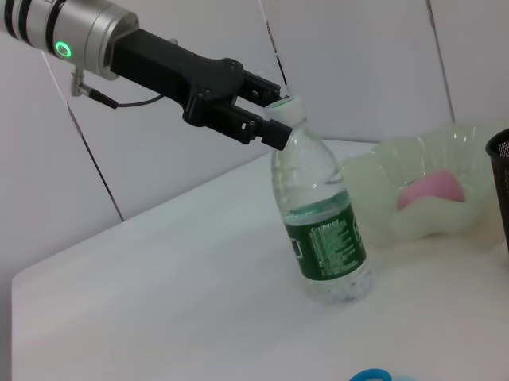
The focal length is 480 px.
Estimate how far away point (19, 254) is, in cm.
82.7
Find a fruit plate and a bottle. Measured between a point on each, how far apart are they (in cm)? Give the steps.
Fruit plate: at (377, 175), depth ≈ 57.8 cm
Bottle: at (310, 190), depth ≈ 38.4 cm
Gap in the image plane ≈ 10.2 cm
Depth gap = 57.8 − 38.4 = 19.4 cm
Total distance = √(gap in the image plane² + depth gap²) = √(10.2² + 19.4²) = 21.9 cm
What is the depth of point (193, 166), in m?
0.933
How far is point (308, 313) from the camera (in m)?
0.417
